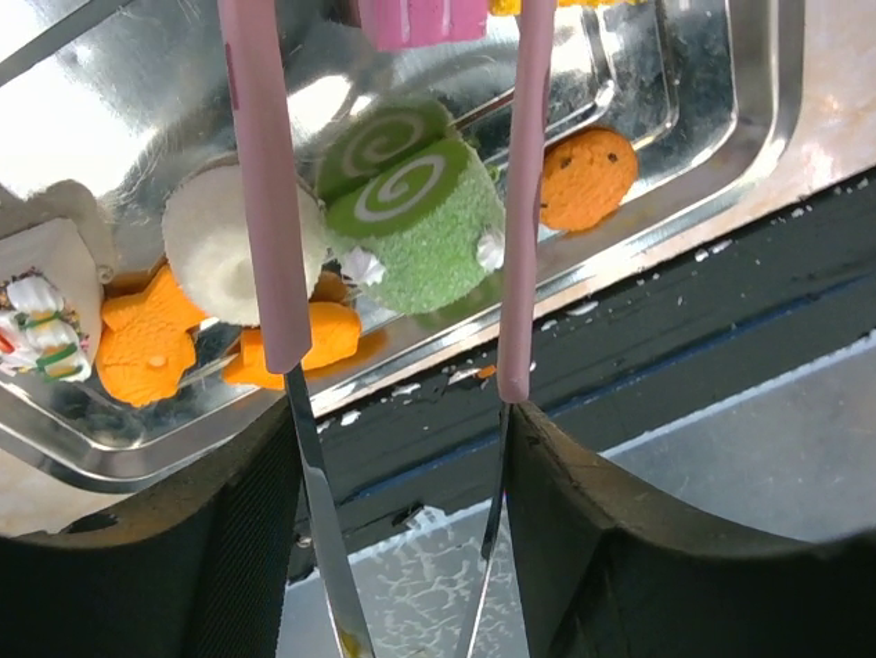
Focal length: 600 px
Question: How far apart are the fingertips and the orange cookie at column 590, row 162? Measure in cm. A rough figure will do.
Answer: 13

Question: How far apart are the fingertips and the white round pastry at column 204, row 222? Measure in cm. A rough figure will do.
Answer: 9

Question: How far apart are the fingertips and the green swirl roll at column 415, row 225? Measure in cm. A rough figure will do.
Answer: 6

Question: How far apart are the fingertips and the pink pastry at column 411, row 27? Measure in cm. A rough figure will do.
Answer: 10

